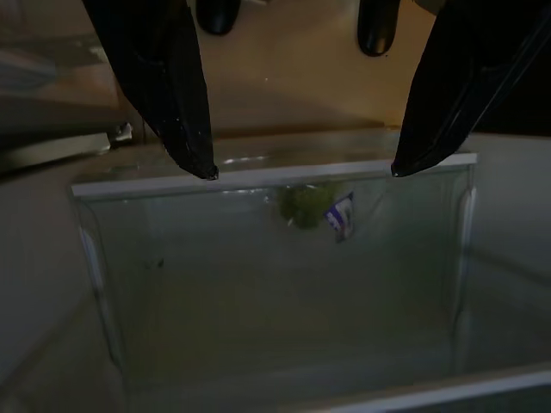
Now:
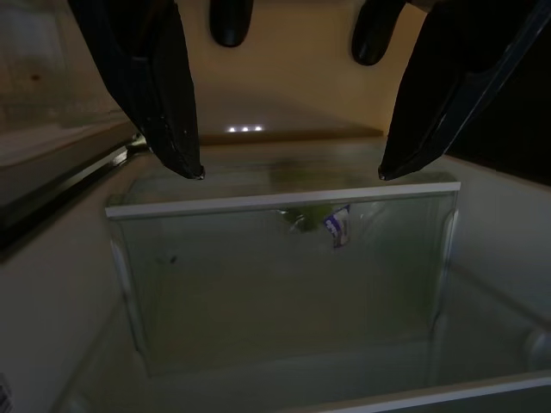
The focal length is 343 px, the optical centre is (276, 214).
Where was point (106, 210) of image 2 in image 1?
[72, 188]
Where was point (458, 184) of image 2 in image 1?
[474, 156]
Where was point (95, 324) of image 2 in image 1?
[53, 320]
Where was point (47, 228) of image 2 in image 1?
out of view
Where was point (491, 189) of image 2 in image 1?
[515, 155]
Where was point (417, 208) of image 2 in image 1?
[429, 189]
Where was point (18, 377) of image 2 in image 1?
out of view
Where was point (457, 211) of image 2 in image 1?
[474, 188]
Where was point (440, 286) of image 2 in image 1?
[460, 278]
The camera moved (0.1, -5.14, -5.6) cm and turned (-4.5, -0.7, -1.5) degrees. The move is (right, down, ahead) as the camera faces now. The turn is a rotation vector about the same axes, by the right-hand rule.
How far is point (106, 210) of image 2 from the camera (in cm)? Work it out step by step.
In image 1: (72, 188)
Lens distortion: small
Without the rotation = (72, 188) rotated by (4.5, 0.7, 1.5) degrees = (77, 156)
Shift in y = 156 - 210 = -54 px
Pixels from centre = 156 - 214 = -58 px
Depth = (focal length × move down - pixels from centre × move ahead) / shift = (343 × (-5.14) - (-58) × (-5.6)) / (-54) = (-1763.02 - 324.8) / (-54) = -2087.82 / (-54) = 38.7 cm
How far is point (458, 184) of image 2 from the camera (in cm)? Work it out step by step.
In image 1: (474, 156)
Lens distortion: small
Without the rotation = (474, 156) rotated by (4.5, 0.7, 1.5) degrees = (485, 133)
Shift in y = 133 - 184 = -51 px
Pixels from centre = 133 - 214 = -81 px
Depth = (focal length × move down - pixels from centre × move ahead) / shift = (343 × (-5.14) - (-81) × (-5.6)) / (-51) = (-1763.02 - 453.6) / (-51) = -2216.62 / (-51) = 43.5 cm
